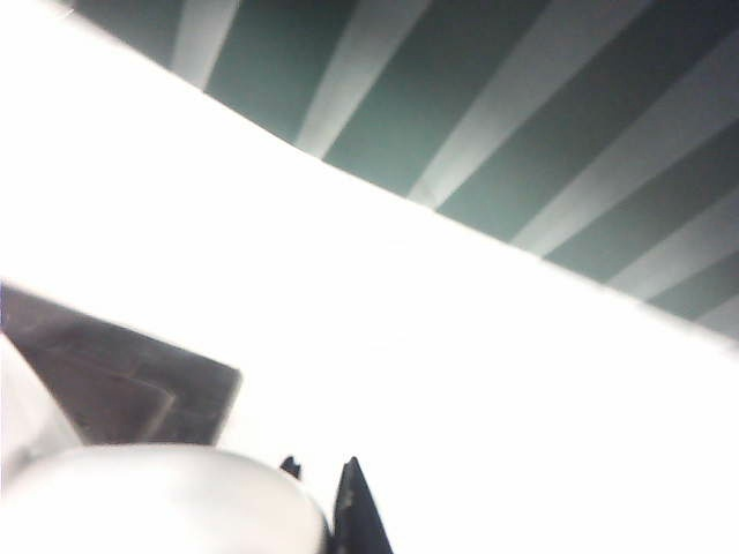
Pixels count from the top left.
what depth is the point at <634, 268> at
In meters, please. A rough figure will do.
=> Somewhere near 0.33 meters.
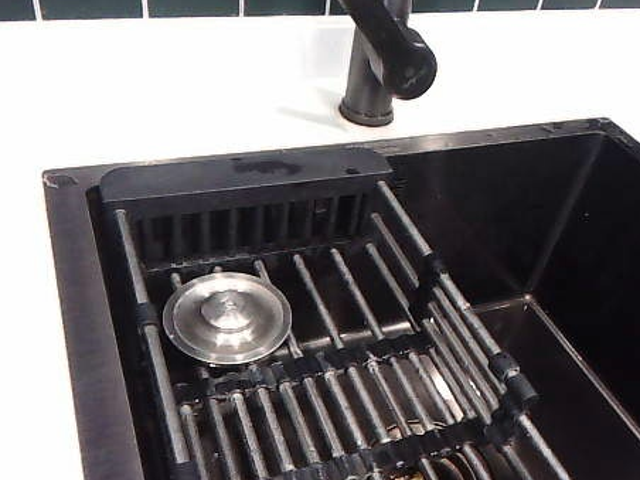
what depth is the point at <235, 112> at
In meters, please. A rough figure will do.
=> Somewhere near 0.55 meters.
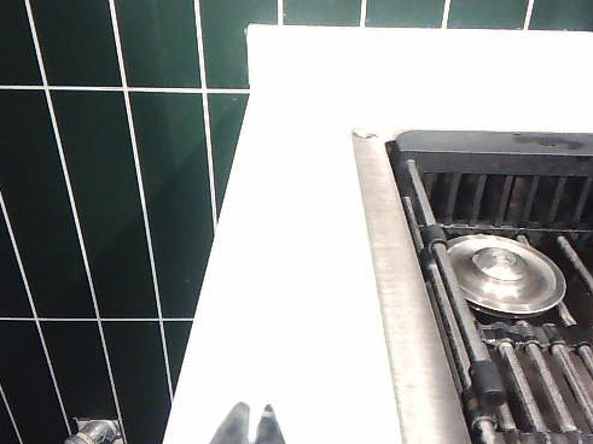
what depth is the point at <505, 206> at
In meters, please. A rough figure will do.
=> Somewhere near 0.43 meters.
